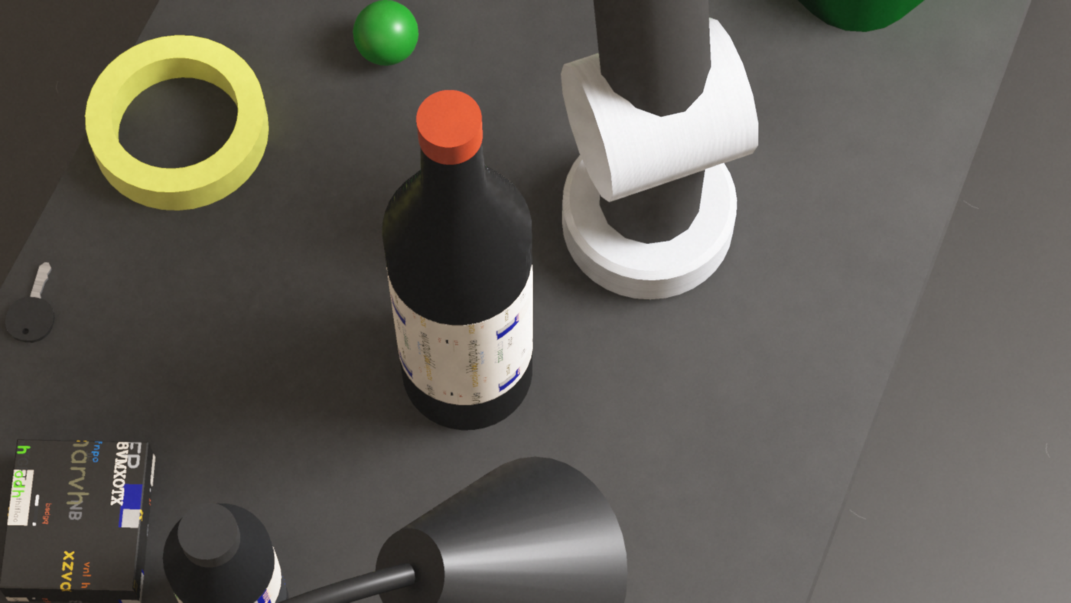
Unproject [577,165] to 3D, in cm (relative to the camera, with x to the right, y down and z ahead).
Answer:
(2.5, -8.0, 133.8)

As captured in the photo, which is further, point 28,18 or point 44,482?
point 28,18

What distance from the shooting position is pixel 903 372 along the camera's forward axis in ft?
6.534

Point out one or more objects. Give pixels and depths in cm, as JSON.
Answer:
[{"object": "bottle", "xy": [222, 558], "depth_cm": 114.7}]

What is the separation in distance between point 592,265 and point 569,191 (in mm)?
46

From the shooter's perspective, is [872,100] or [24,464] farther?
[872,100]

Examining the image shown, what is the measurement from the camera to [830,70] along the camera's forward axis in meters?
1.405

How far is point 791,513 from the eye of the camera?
1.287m

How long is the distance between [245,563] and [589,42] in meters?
0.425

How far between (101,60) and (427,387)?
96.4cm

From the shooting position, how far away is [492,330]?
1.186 metres

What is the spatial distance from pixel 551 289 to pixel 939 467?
714 mm

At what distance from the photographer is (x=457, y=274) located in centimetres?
112.8

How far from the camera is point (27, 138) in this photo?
2.087 metres

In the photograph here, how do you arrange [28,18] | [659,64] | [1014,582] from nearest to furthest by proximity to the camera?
[659,64] → [1014,582] → [28,18]

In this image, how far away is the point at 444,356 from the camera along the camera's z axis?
1.211 meters

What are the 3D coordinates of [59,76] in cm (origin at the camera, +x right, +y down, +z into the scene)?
(-44.2, -20.9, 211.4)

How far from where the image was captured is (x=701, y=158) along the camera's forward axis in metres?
1.215
